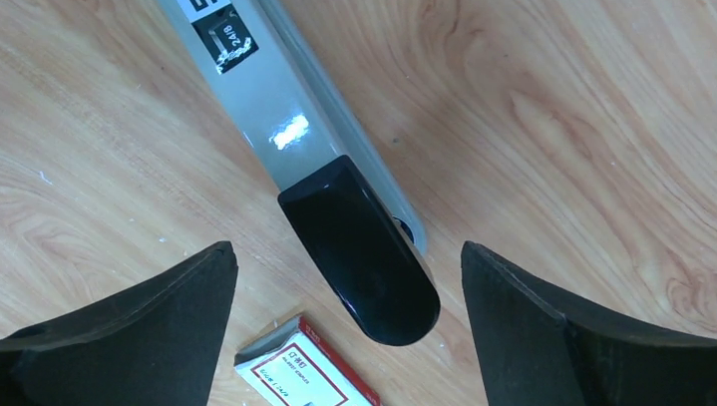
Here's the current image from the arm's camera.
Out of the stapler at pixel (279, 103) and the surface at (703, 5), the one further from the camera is the surface at (703, 5).
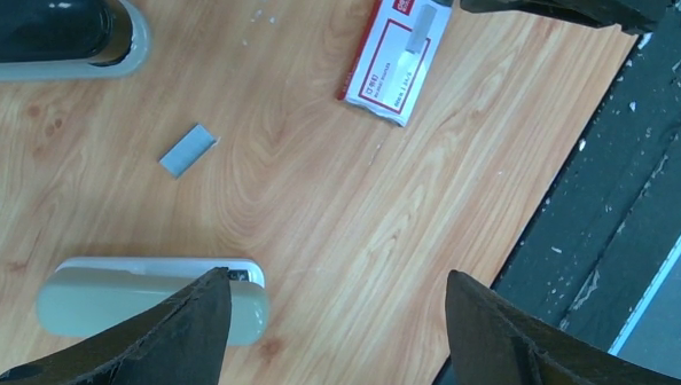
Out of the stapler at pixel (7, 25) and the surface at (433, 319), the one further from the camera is the surface at (433, 319).
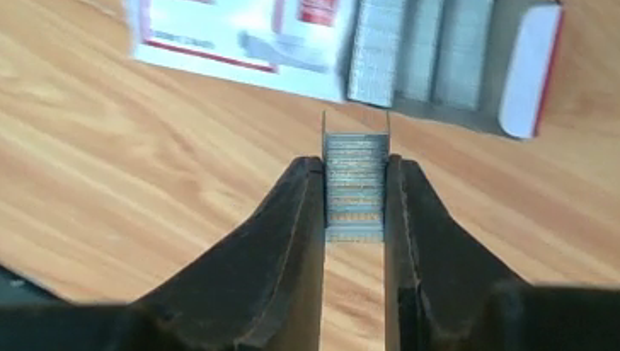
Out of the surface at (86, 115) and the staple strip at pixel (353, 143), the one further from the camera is the surface at (86, 115).
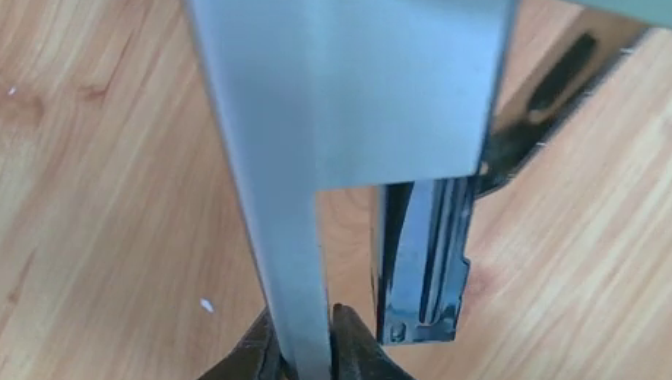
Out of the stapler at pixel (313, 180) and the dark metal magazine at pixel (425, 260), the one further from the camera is the dark metal magazine.
